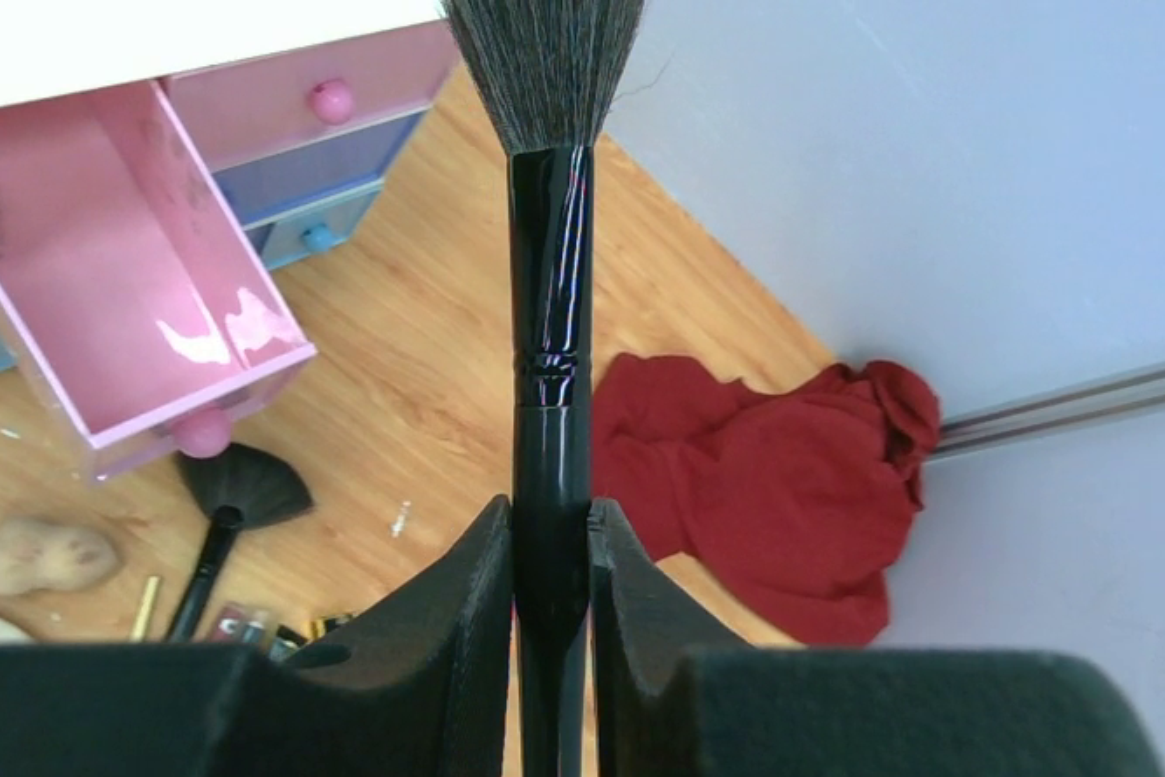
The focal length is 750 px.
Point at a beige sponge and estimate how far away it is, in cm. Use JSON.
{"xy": [46, 556], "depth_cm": 36.5}
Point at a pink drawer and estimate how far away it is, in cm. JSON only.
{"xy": [100, 262], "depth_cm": 29.1}
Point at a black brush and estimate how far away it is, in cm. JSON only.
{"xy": [549, 262], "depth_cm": 12.3}
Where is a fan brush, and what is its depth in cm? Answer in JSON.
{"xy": [229, 486], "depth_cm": 43.9}
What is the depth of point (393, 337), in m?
0.532
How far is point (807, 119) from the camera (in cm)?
60.8
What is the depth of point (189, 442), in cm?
25.9
